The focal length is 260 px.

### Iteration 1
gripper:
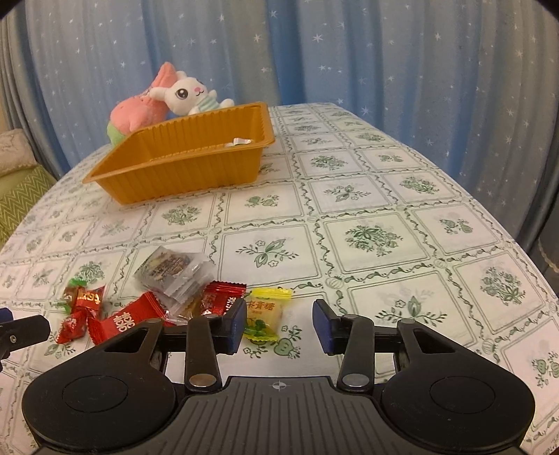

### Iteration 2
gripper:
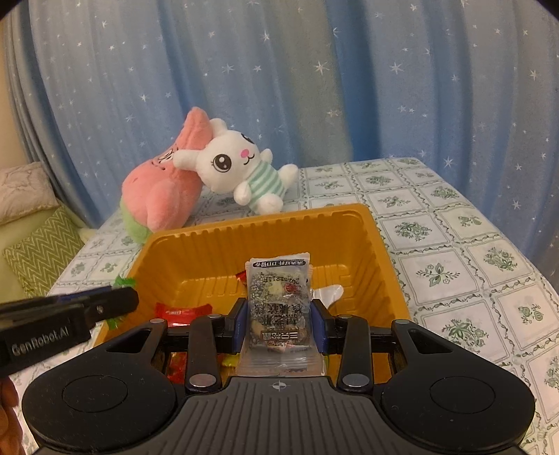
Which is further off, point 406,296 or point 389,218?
point 389,218

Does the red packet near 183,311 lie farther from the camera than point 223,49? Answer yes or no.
No

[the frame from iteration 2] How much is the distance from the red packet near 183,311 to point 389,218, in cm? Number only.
30.5

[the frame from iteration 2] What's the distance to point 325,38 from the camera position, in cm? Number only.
40.4

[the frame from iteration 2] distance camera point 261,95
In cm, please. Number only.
60.0

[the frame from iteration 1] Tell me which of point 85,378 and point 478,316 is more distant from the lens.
point 478,316

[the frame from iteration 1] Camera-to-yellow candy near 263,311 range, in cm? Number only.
17.3

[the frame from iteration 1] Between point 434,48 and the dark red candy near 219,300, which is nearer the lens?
dark red candy near 219,300

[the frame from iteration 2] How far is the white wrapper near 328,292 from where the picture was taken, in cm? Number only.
24.4

